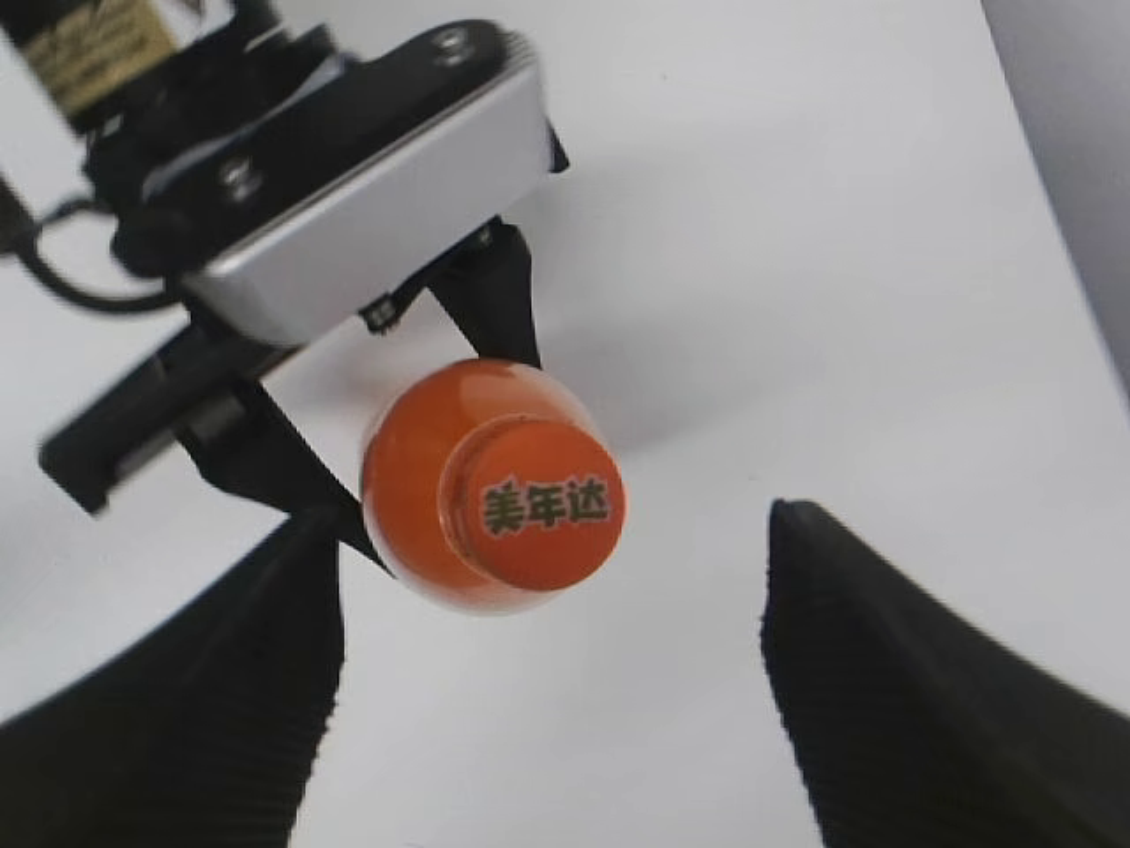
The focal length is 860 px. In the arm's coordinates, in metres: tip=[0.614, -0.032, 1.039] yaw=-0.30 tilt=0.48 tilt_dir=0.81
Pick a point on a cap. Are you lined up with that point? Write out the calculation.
Cap: at (532, 504)
Spot straight below the gripper: (522, 542)
Offset right in the image ≈ 0.001 m
Offset up in the image ≈ 0.006 m
Image right, in the arm's axes = (cos(yaw), sin(yaw)) = (cos(-0.30), sin(-0.30)) = (0.955, -0.296)
Image up, in the arm's axes = (-sin(yaw), cos(yaw)) = (0.296, 0.955)
Move = offset right × image right + offset up × image up = 0.001 × (0.955, -0.296) + 0.006 × (0.296, 0.955) = (0.003, 0.005) m
Target = tip + move = (0.614, -0.032) + (0.003, 0.005) = (0.617, -0.027) m
Length of the move = √(0.003² + 0.005²) = 0.006 m
Lined up (within 0.02 m)? 0.006 < 0.02, so yes
